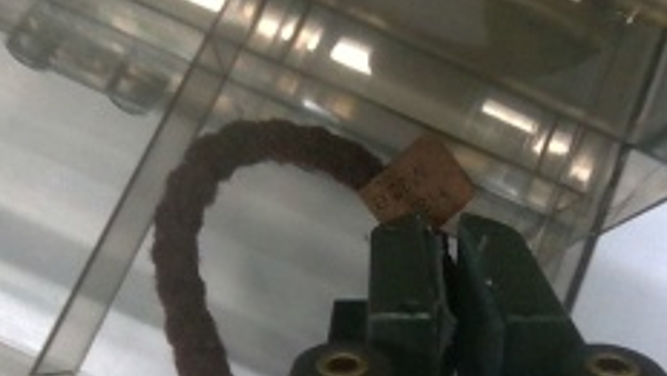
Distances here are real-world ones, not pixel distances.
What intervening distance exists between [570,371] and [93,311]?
121 mm

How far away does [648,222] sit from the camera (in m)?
0.164

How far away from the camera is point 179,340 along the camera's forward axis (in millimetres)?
86

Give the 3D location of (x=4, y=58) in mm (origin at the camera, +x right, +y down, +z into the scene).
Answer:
(-85, -33, 172)

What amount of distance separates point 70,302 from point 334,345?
10.2cm

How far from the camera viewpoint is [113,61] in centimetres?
17.1

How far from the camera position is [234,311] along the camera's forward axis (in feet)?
0.505

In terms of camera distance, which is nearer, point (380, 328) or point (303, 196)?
point (380, 328)

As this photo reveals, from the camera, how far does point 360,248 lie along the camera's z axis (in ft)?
0.526

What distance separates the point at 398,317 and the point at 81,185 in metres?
0.114

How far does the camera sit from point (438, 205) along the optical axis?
95mm

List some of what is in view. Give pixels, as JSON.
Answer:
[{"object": "rope ring", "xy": [202, 259]}]

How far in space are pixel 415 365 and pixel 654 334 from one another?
0.367 ft

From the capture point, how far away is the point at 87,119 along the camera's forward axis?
16.8 centimetres

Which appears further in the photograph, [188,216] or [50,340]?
[50,340]

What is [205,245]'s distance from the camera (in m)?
0.159

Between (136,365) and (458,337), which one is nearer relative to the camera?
(458,337)

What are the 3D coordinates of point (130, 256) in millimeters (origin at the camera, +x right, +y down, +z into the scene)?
(-50, 17, 157)
